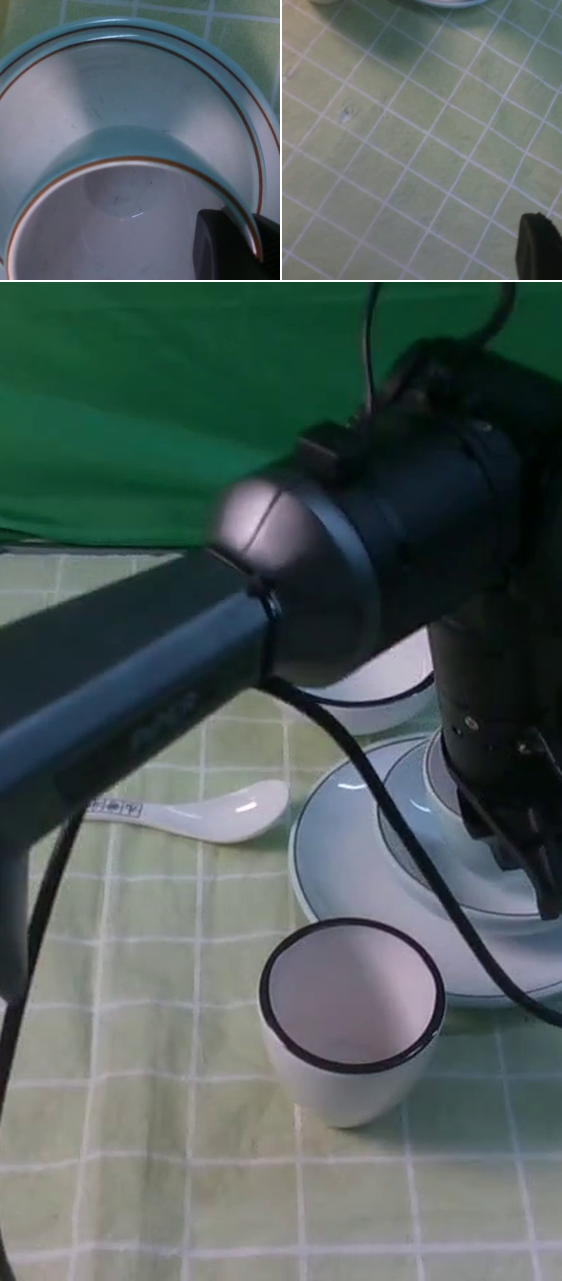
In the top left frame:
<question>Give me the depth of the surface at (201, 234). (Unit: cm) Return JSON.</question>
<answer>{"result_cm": 11.2}</answer>
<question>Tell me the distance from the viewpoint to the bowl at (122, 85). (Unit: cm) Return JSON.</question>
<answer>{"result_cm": 18.1}</answer>
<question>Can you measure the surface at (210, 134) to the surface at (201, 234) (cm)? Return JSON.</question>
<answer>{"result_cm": 8.0}</answer>
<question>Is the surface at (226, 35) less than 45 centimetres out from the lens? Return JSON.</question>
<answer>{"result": true}</answer>
